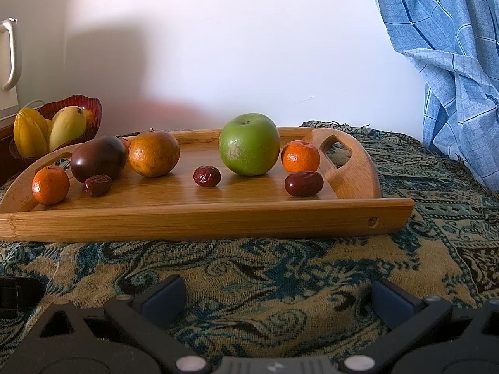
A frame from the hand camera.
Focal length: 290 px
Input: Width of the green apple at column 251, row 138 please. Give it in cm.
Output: 6 centimetres.
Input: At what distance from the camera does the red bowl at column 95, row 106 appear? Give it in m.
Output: 0.49 metres.
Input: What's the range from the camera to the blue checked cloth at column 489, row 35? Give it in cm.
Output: 46 centimetres.
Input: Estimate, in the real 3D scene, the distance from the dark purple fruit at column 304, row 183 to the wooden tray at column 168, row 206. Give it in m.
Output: 0.10 metres.
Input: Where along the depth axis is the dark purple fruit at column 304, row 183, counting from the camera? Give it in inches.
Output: 9 inches.
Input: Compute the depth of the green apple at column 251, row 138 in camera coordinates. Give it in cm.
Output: 25 centimetres.
